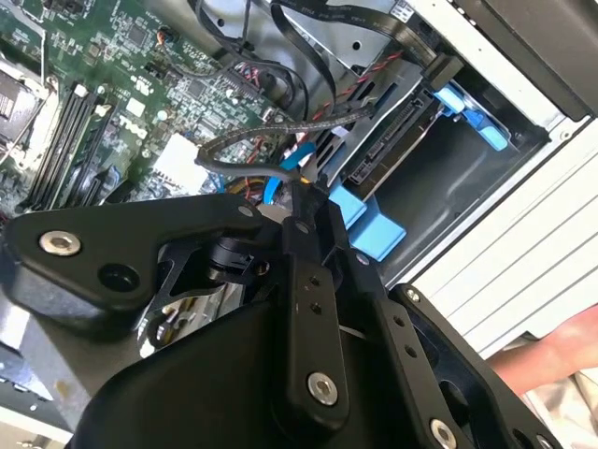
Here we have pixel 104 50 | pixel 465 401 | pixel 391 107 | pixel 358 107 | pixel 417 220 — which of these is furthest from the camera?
pixel 104 50

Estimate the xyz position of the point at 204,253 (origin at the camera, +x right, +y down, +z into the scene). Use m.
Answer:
(-0.027, 0.009, 0.106)

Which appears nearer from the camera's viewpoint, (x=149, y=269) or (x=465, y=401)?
(x=149, y=269)

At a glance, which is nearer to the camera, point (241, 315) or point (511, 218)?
point (241, 315)

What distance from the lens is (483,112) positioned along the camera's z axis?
188mm

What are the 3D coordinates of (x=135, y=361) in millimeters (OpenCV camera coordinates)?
(-30, 26, 68)

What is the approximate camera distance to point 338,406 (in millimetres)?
64

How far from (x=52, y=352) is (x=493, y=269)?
0.43m

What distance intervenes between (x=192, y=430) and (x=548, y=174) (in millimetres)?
400

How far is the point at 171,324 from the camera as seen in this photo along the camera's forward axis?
387 mm

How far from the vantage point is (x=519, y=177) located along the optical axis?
18.7 centimetres

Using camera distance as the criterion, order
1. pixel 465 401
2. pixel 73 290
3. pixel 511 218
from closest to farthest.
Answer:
pixel 73 290
pixel 465 401
pixel 511 218

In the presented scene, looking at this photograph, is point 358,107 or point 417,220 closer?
point 358,107

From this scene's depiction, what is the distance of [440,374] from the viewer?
0.10 meters

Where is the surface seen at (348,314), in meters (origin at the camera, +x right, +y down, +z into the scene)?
(0.015, 0.027, 0.110)

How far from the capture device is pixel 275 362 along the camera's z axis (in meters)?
0.07

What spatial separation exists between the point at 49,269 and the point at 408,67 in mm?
196

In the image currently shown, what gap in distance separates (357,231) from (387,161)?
46mm

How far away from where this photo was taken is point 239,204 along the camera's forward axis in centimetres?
11.5

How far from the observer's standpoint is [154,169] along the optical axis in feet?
1.13

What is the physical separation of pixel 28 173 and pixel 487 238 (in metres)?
0.46

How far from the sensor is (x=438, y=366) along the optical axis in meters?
0.10

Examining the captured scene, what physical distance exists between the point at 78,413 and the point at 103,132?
32.3 centimetres
